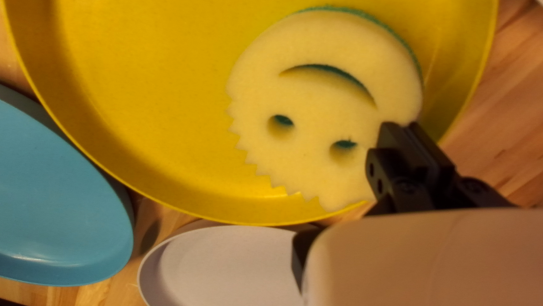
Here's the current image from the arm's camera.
what is distance of pixel (x=387, y=167) to the camera
Measure in millimeters. Answer: About 130 mm
From this vantage point, how far off is pixel (x=400, y=245), in millimeters? Answer: About 72 mm
How far is pixel (x=250, y=155) from pixel (x=411, y=301), in millimeters? Answer: About 131 mm
Check which of pixel (x=411, y=301) and pixel (x=287, y=50) is farther from the camera. Answer: Pixel (x=287, y=50)
Checking: how far is pixel (x=400, y=245) from pixel (x=475, y=104), in millimeters? Answer: About 168 mm
Which is farther out, pixel (x=250, y=155) or pixel (x=318, y=270)? Answer: Pixel (x=250, y=155)
Please report the distance between the lens and pixel (x=475, y=104). Measure in millimeters. Answer: About 199 mm
